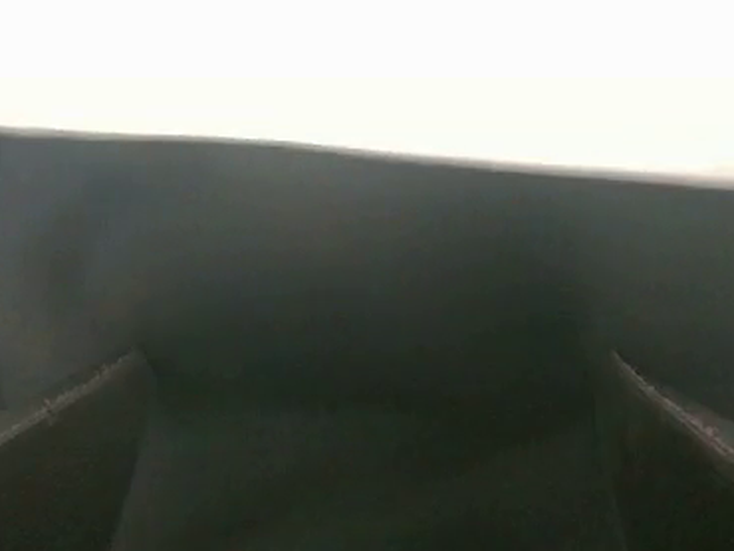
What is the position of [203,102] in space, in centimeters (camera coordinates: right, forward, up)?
(-3.3, 15.8, 3.5)

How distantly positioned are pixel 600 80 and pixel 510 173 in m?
0.029

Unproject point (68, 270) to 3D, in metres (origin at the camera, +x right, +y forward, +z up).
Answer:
(-0.057, 0.150, 0.001)

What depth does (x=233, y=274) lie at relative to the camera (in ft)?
0.492

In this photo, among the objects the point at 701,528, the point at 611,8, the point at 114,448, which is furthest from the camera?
the point at 611,8

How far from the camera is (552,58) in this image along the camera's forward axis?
153mm

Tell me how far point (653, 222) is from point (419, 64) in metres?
0.055

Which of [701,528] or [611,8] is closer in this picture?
[701,528]

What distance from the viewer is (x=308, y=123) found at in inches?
6.20

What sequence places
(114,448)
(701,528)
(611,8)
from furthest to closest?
(611,8), (114,448), (701,528)

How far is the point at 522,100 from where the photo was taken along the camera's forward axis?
0.154 metres

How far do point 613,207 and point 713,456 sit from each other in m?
0.062

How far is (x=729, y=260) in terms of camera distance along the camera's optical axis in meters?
0.142

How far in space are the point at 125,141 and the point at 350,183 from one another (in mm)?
42

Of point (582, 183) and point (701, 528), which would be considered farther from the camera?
point (582, 183)

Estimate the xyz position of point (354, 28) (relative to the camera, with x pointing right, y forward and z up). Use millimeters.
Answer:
(-2, 154, 49)

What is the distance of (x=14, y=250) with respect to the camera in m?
0.150

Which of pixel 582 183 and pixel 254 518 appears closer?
pixel 582 183

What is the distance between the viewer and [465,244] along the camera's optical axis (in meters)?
0.146

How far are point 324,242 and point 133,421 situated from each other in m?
0.047

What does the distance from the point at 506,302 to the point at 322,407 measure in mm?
42

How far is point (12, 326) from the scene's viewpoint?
6.03 inches

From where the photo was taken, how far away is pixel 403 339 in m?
0.151
